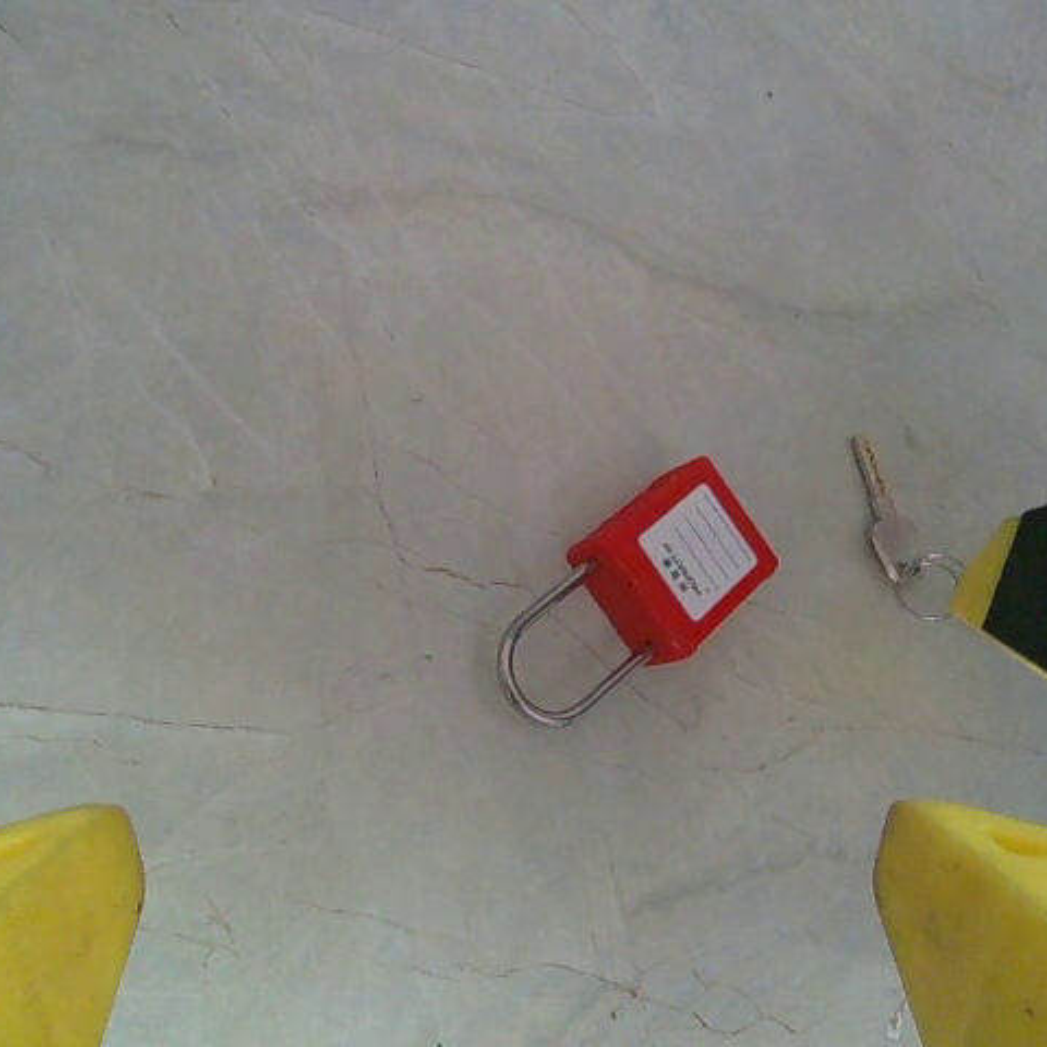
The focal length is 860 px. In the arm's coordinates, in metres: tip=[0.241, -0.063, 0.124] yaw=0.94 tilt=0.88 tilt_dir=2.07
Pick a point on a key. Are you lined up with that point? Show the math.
Key: at (880, 500)
Going straight down, the gripper lands at: (275, 832)
Gap right in the picture ~ 0.194 m
Gap up in the picture ~ 0.104 m
Picture right, in the arm's axes = (cos(yaw), sin(yaw)) = (cos(0.94), sin(0.94)) = (0.590, 0.808)
Picture up, in the arm's axes = (-sin(yaw), cos(yaw)) = (-0.808, 0.590)
Move = gap right * picture right + gap up * picture up = 0.194 * (0.590, 0.808) + 0.104 * (-0.808, 0.590) = (0.030, 0.218) m
New position = tip + move = (0.241, -0.063) + (0.030, 0.218) = (0.271, 0.155) m
Distance to move = sqrt(0.030**2 + 0.218**2) = 0.220 m
Lined up (within 0.02 m)? 0.220 >= 0.02, so no
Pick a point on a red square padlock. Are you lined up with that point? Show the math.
Red square padlock: at (670, 557)
Going straight down, the gripper lands at: (275, 832)
Gap right in the picture ~ 0.090 m
Gap up in the picture ~ 0.066 m
Picture right, in the arm's axes = (cos(yaw), sin(yaw)) = (cos(0.94), sin(0.94)) = (0.590, 0.808)
Picture up, in the arm's axes = (-sin(yaw), cos(yaw)) = (-0.808, 0.590)
Move = gap right * picture right + gap up * picture up = 0.090 * (0.590, 0.808) + 0.066 * (-0.808, 0.590) = (0.000, 0.112) m
New position = tip + move = (0.241, -0.063) + (0.000, 0.112) = (0.241, 0.049) m
Distance to move = sqrt(0.000**2 + 0.112**2) = 0.112 m
Lined up (within 0.02 m)? 0.112 >= 0.02, so no
